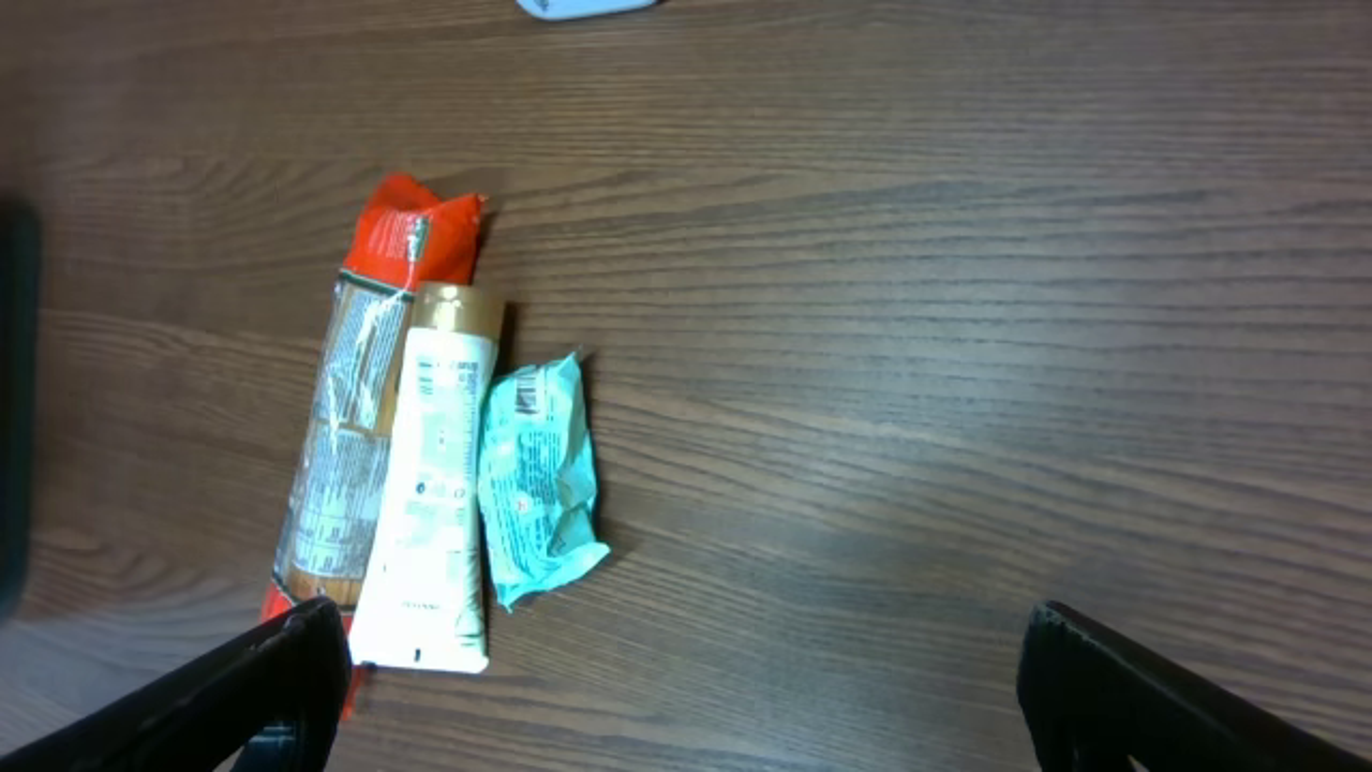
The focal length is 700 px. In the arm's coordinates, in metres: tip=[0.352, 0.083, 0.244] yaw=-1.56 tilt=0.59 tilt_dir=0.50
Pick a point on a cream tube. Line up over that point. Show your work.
Cream tube: pixel (416, 622)
Spot straight below the gripper: (841, 500)
Error right in the image ≈ -0.224 m
Error up in the image ≈ -0.072 m
Image right, in the arm's axes = (cos(yaw), sin(yaw)) = (cos(-1.56), sin(-1.56)) = (0.011, -1.000)
Image up, in the arm's axes = (-sin(yaw), cos(yaw)) = (1.000, 0.011)
Move = error right × image right + error up × image up = -0.224 × (0.011, -1.000) + (-0.072) × (1.000, 0.011) = (-0.074, 0.223) m
Goal = tip + move = (0.352, 0.083) + (-0.074, 0.223) = (0.278, 0.306) m
Length of the move = √((-0.074)² + 0.223²) = 0.235 m
Already lined up (within 0.02 m)? 0.235 ≥ 0.02, so no
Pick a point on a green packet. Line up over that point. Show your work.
Green packet: pixel (537, 470)
Spot straight below the gripper: (841, 500)
Error right in the image ≈ -0.150 m
Error up in the image ≈ 0.013 m
Image right, in the arm's axes = (cos(yaw), sin(yaw)) = (cos(-1.56), sin(-1.56)) = (0.011, -1.000)
Image up, in the arm's axes = (-sin(yaw), cos(yaw)) = (1.000, 0.011)
Move = error right × image right + error up × image up = -0.150 × (0.011, -1.000) + 0.013 × (1.000, 0.011) = (0.011, 0.150) m
Goal = tip + move = (0.352, 0.083) + (0.011, 0.150) = (0.363, 0.233) m
Length of the move = √(0.011² + 0.150²) = 0.150 m
Already lined up (within 0.02 m)? 0.150 ≥ 0.02, so no
